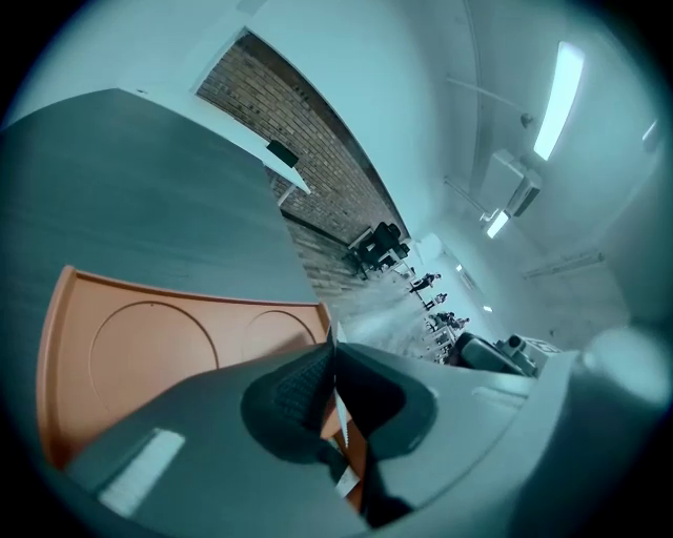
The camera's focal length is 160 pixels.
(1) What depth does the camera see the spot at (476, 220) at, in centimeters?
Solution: 319.5cm
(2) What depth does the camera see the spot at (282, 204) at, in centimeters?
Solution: 195.9cm
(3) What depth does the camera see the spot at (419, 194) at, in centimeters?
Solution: 278.9cm
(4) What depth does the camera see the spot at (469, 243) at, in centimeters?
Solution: 339.7cm
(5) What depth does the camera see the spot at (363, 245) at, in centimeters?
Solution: 265.3cm
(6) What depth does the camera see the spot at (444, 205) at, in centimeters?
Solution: 354.8cm
